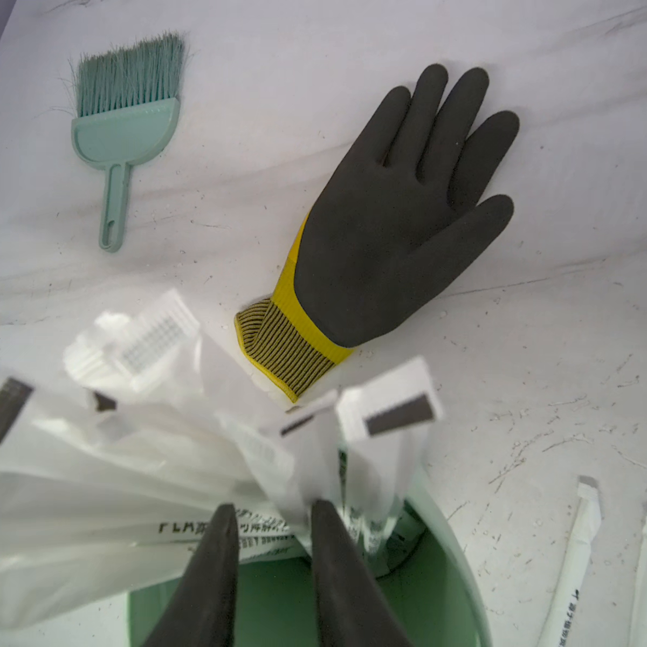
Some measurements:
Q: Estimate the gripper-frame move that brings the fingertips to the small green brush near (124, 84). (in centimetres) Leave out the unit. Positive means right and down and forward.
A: (-14.6, -11.8, 34.5)
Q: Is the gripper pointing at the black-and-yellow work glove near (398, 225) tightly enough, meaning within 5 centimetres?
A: No.
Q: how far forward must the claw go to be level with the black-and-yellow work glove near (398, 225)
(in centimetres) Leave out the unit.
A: 18.1
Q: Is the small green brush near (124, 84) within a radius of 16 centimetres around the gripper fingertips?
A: No.
